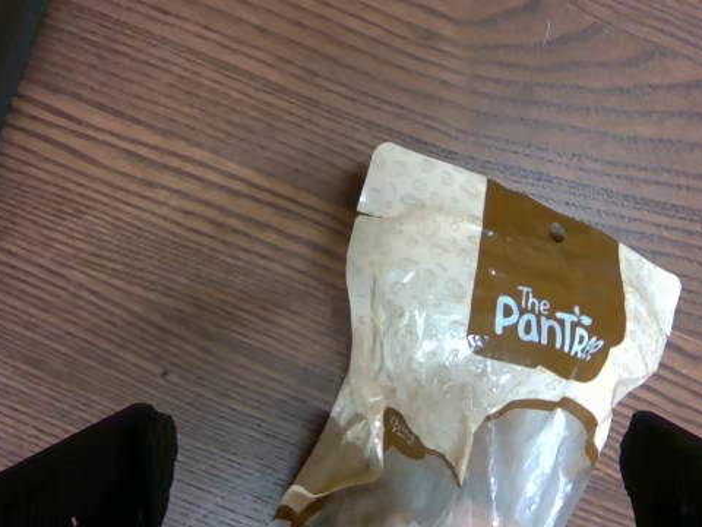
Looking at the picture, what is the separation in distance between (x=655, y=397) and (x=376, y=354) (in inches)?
5.43

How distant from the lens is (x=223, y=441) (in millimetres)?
213

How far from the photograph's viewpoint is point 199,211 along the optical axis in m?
0.214

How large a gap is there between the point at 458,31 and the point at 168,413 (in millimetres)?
212

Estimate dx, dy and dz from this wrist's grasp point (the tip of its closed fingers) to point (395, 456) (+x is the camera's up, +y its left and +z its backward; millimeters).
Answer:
(-42, -10, -91)

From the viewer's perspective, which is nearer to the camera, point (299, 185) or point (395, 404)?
point (395, 404)

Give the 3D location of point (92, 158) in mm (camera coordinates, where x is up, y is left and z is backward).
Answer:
(46, 112, -217)

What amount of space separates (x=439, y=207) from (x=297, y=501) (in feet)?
0.399

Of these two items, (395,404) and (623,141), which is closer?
(395,404)

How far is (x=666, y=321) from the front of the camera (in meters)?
0.197

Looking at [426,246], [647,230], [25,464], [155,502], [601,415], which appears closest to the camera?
[25,464]

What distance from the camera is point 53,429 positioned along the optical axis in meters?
0.217

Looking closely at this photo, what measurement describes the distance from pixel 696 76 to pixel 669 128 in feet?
0.091

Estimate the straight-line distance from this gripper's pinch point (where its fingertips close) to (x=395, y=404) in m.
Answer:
0.080

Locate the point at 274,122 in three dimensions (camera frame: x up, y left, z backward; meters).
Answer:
(0.062, 0.033, -0.213)

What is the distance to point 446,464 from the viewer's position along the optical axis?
16.4 centimetres

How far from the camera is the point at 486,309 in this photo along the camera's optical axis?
152 mm

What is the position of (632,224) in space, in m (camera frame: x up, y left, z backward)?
(0.018, -0.128, -0.204)

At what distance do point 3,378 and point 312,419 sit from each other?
13.5cm

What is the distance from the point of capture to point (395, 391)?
6.53 inches

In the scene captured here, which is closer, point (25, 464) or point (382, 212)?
point (25, 464)

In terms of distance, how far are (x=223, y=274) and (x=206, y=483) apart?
0.301ft

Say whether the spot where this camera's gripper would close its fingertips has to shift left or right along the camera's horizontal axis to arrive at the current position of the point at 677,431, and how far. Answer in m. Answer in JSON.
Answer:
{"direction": "right", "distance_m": 0.049}

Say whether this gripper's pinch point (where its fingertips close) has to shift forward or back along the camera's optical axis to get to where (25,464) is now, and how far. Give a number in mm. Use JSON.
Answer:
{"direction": "back", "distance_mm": 24}

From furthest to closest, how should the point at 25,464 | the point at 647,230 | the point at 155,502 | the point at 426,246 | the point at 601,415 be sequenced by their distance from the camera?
the point at 647,230 > the point at 601,415 > the point at 426,246 > the point at 155,502 > the point at 25,464

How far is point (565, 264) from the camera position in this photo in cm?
16.9

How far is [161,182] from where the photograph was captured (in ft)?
0.707
